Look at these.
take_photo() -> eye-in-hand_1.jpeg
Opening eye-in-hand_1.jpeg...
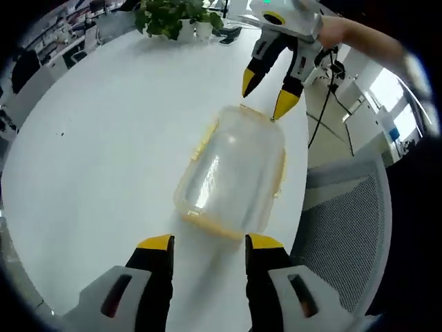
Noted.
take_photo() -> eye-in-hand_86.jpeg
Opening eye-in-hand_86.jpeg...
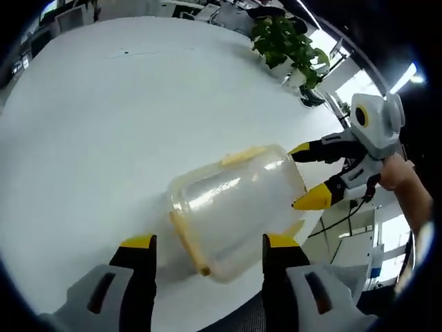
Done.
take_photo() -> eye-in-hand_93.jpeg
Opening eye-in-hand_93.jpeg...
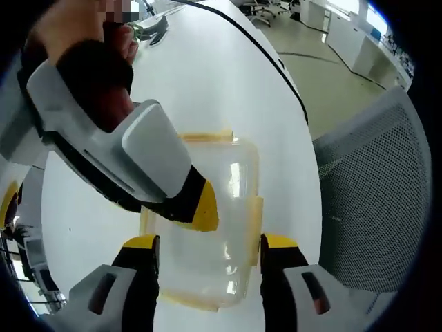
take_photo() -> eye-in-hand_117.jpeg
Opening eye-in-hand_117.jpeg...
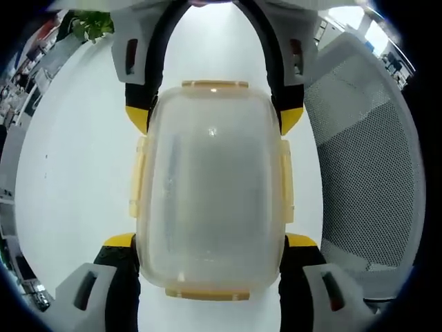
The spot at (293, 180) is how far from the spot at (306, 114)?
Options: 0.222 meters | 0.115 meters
0.115 meters
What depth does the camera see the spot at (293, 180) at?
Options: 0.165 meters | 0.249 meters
0.165 meters
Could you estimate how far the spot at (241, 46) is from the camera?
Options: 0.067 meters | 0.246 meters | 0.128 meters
0.246 meters
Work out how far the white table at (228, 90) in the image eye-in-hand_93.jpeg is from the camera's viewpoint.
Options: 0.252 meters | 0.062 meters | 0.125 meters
0.252 meters
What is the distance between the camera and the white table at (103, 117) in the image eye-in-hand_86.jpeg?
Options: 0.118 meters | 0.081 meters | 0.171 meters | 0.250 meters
0.171 meters
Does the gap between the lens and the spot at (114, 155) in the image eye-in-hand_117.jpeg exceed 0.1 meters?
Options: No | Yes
Yes
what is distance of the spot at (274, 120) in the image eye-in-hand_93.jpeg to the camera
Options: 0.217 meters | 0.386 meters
0.217 meters
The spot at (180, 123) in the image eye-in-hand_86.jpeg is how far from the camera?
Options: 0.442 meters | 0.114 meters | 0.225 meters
0.225 meters
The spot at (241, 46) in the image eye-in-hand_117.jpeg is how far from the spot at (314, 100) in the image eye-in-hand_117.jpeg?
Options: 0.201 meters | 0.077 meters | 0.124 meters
0.201 meters
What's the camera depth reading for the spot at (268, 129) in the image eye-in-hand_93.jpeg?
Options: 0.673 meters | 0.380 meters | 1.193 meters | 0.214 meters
0.214 meters
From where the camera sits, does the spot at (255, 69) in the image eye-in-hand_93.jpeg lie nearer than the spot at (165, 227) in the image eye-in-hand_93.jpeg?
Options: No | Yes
No
